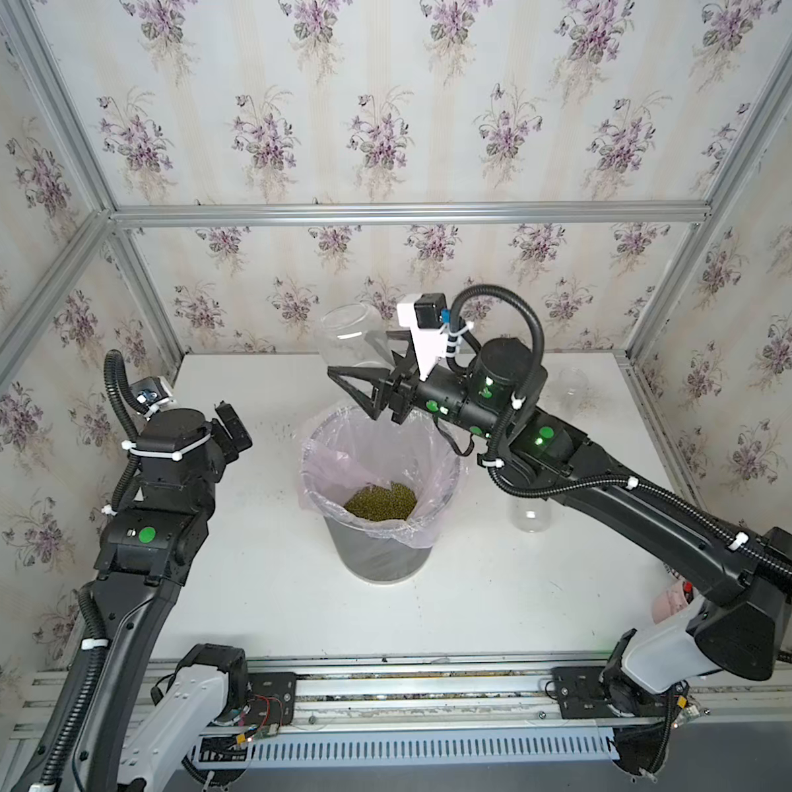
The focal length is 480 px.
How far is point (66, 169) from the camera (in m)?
0.852
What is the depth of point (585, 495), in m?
0.487
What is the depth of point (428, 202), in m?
0.987
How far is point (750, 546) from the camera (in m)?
0.430
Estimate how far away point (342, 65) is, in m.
0.807
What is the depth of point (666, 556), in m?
0.468
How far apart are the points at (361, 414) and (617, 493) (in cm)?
41.7
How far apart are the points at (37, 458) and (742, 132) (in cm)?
134.9
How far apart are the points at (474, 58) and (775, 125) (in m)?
0.534
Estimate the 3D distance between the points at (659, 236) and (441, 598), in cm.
87.9
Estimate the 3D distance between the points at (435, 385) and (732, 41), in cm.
79.2
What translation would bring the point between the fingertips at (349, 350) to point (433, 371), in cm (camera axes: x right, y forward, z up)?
10.0, -4.4, -2.8
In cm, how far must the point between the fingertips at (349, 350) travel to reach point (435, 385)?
12.2
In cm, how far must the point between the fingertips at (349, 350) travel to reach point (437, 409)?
13.5
